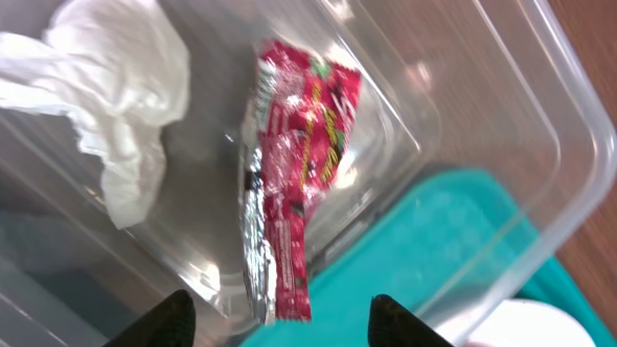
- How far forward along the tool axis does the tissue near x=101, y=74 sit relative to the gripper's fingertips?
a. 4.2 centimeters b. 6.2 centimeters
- b
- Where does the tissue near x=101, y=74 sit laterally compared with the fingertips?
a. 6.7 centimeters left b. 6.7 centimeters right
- a
